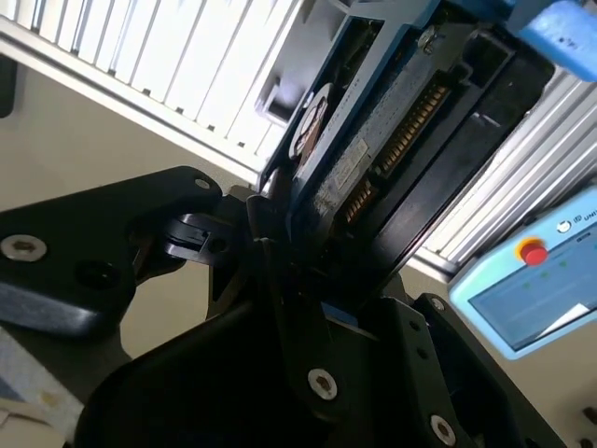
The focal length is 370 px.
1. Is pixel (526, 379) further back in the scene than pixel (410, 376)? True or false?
true
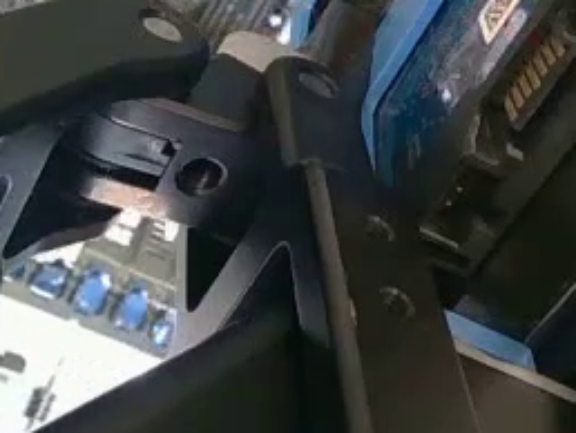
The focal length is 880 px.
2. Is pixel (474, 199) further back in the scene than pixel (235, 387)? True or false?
true
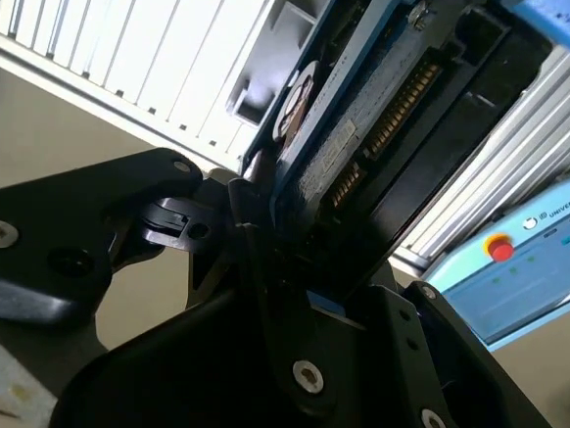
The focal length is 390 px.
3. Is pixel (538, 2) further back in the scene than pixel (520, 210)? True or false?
false
